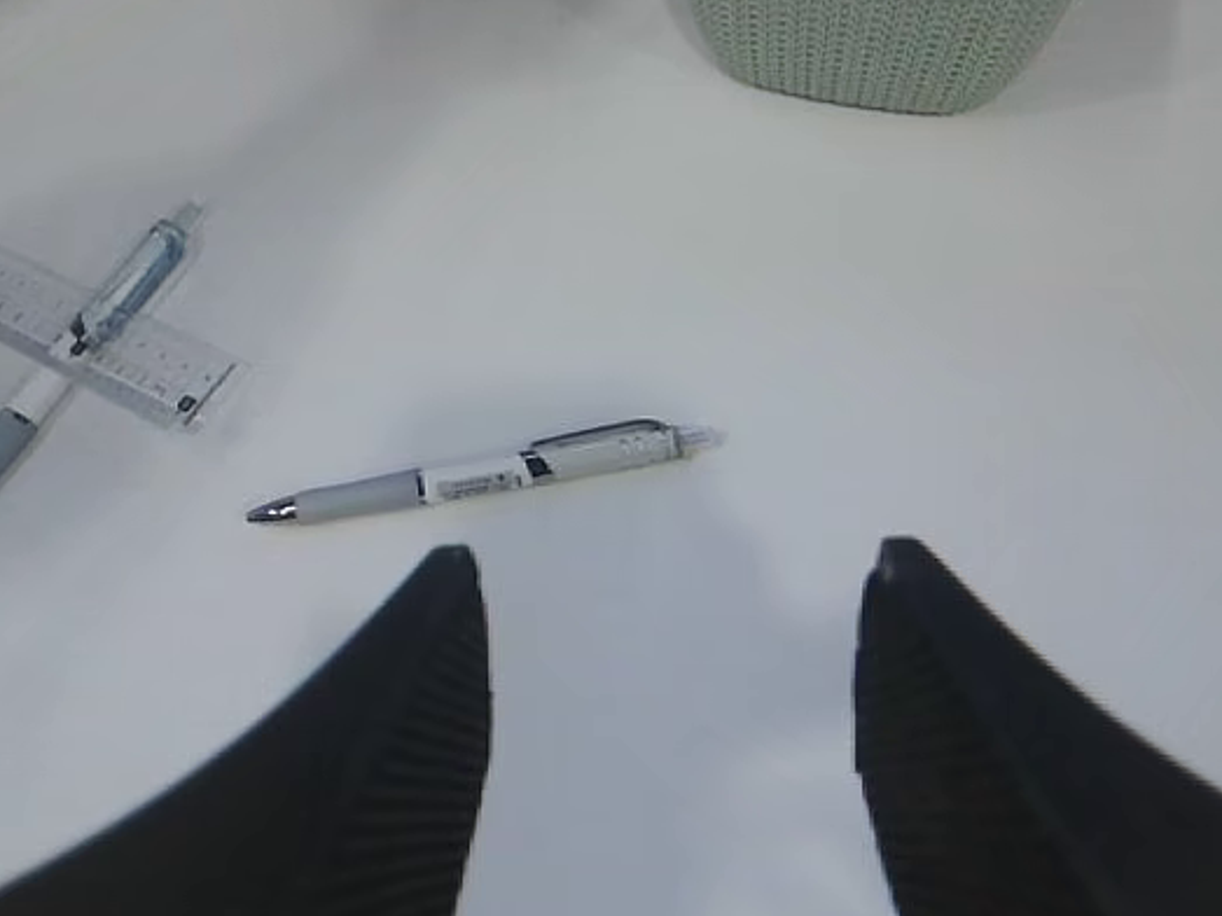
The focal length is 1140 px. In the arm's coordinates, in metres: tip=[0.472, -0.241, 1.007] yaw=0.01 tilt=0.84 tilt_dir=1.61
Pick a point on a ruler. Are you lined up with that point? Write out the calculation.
Ruler: at (73, 314)
Where the gripper would land if it went straight down: (677, 739)
Offset right in the image ≈ -0.209 m
Offset up in the image ≈ 0.145 m
Image right, in the arm's axes = (cos(yaw), sin(yaw)) = (cos(0.01), sin(0.01)) = (1.000, 0.010)
Image up, in the arm's axes = (-sin(yaw), cos(yaw)) = (-0.010, 1.000)
Move = offset right × image right + offset up × image up = -0.209 × (1.000, 0.010) + 0.145 × (-0.010, 1.000) = (-0.210, 0.143) m
Target = tip + move = (0.472, -0.241) + (-0.210, 0.143) = (0.262, -0.098) m
Length of the move = √((-0.210)² + 0.143²) = 0.254 m
Lined up (within 0.02 m)? 0.254 ≥ 0.02, so no
